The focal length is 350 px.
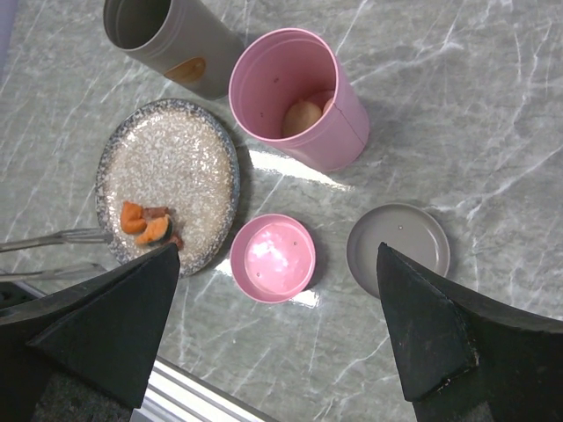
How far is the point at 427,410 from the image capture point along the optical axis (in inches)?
3.71

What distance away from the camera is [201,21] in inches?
15.80

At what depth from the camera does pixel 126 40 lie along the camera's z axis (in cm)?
41.1

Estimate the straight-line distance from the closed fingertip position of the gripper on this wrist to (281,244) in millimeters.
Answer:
308

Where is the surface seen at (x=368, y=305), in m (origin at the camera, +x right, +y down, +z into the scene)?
(0.097, 0.116, 0.417)

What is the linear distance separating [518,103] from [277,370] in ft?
1.41

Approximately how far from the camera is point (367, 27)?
43.8cm

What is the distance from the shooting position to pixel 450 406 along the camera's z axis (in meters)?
0.08

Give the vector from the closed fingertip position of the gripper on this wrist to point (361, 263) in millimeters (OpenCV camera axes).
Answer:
(92, 46, 261)

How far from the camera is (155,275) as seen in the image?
124mm

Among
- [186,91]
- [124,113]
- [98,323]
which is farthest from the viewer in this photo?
[124,113]

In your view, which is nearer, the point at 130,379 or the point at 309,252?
the point at 130,379

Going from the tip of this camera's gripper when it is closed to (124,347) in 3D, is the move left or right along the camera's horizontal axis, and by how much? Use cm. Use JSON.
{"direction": "left", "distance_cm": 4.3}

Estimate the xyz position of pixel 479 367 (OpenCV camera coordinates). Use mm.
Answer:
(38, 32, 68)

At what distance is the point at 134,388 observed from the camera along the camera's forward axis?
108 mm

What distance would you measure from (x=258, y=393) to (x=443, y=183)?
1.182 ft

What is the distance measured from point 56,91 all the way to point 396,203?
66.1cm

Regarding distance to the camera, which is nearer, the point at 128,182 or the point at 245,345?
the point at 245,345

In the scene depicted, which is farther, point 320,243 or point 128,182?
point 128,182

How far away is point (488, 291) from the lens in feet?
1.22

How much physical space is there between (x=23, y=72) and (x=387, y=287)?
2.837ft

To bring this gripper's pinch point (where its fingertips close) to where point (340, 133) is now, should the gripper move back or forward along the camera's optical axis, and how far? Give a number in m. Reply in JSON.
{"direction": "forward", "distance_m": 0.192}

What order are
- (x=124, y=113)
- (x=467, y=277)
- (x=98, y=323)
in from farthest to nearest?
(x=124, y=113) > (x=467, y=277) > (x=98, y=323)

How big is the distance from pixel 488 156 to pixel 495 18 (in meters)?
0.16

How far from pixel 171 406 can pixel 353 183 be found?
423 millimetres

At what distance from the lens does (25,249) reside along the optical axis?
2.174 feet

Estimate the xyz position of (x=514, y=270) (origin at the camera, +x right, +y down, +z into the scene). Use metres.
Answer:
(0.240, 0.065, 0.364)
